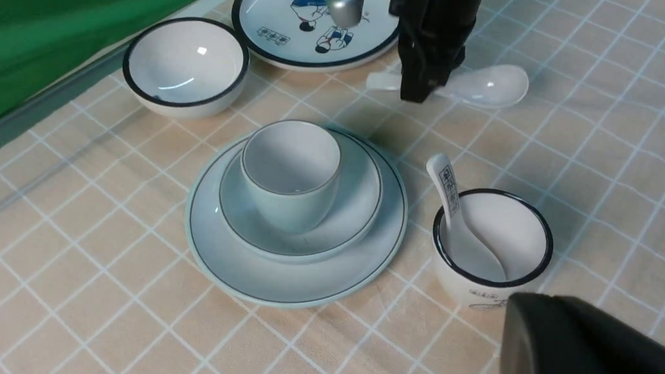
**Question:** Which is closer to where the photo was taken from, the spot at (355, 253) or the spot at (619, 70)?
**Answer:** spot at (355, 253)

**Question:** Quick one: depth of the spot at (368, 62), in millimetres? Leave out the unit.
**Answer:** 599

**Question:** Range to the spot at (393, 350), in millimetres? Leave out the unit.
**Answer:** 417

**Question:** What's the range from the camera to the spot at (636, 221), in millimetres? Leave out the unit.
**Answer:** 478

**Question:** depth of the spot at (169, 184)
In millimetres, please. Leave out the unit.
**Answer:** 512

**Question:** What is the direct line distance between the spot at (636, 221) and the spot at (169, 184), in millimetres? Leave out the unit.
**Answer:** 397

